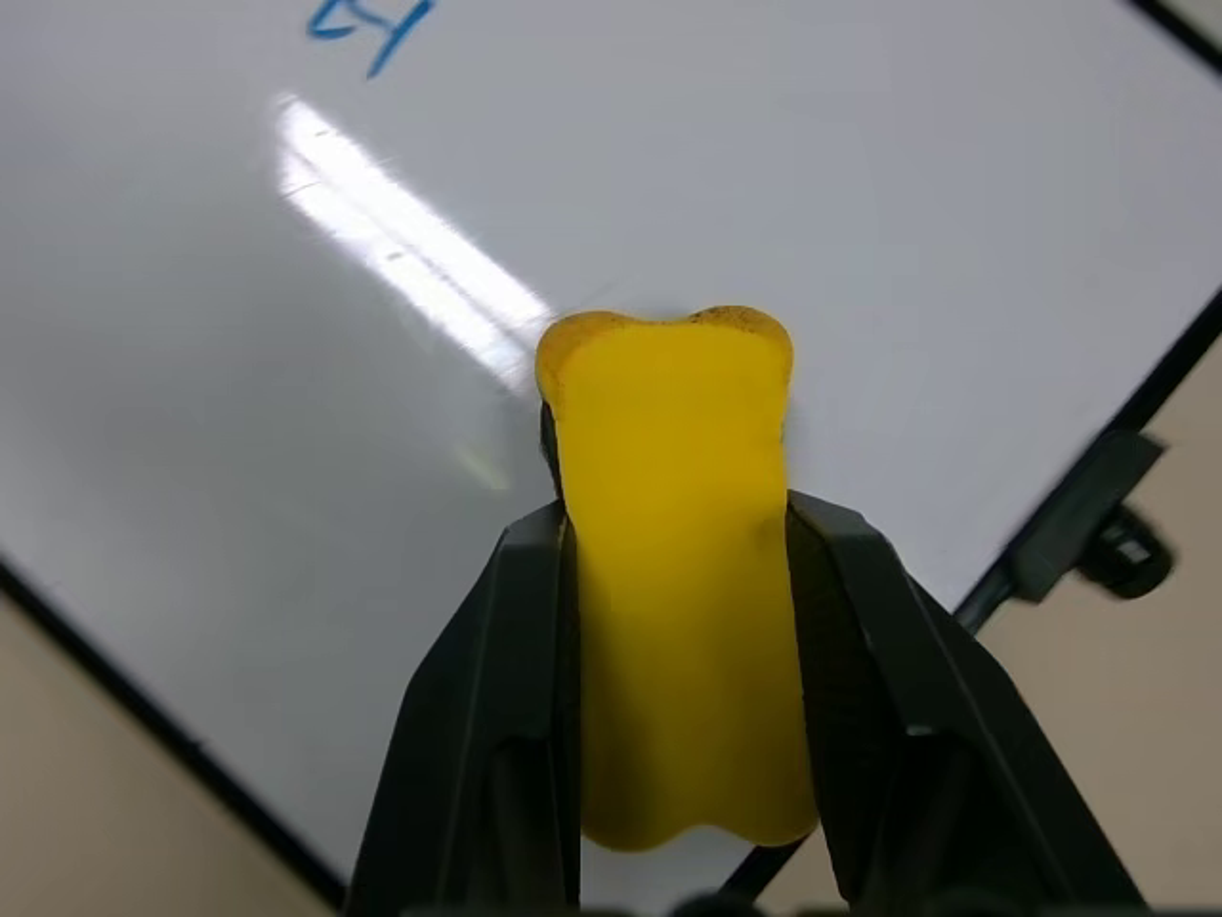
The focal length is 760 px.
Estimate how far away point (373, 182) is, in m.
0.131
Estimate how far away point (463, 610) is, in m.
0.076
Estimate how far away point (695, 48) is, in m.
0.136
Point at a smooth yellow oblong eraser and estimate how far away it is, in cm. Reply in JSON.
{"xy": [673, 575], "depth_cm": 9.1}
